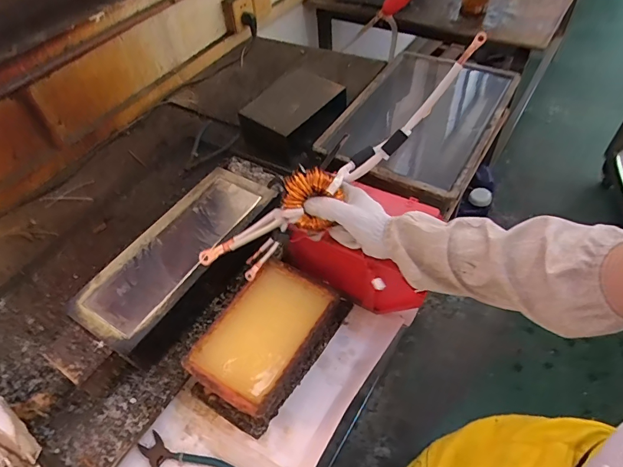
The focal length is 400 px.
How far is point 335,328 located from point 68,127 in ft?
2.571

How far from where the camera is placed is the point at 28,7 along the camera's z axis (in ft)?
2.591

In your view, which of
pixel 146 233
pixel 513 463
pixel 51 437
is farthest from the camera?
pixel 146 233

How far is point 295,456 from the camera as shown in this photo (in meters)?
0.494

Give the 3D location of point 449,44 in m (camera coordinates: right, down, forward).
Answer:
(0.428, -0.585, 1.242)

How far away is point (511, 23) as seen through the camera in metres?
1.152

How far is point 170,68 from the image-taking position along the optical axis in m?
1.108

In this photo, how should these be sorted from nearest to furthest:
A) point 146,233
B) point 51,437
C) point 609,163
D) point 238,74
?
point 51,437
point 146,233
point 238,74
point 609,163

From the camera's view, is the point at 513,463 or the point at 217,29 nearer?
the point at 513,463

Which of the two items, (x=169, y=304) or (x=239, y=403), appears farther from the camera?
(x=169, y=304)

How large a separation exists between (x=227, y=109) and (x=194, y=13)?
0.303m

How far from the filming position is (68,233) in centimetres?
75.9

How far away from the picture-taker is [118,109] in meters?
1.019

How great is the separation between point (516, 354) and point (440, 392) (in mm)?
306

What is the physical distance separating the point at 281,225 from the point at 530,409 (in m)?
1.062

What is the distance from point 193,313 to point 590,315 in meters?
0.500

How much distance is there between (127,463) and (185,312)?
19.9cm

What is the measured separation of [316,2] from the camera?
156.1cm

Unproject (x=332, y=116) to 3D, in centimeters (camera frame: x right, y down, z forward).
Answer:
(4.9, -27.3, 93.4)

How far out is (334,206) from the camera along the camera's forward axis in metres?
0.505

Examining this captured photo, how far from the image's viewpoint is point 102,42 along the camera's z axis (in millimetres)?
928

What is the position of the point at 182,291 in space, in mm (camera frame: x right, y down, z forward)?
(-185, 83, 575)

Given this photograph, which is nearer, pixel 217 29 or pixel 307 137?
pixel 307 137
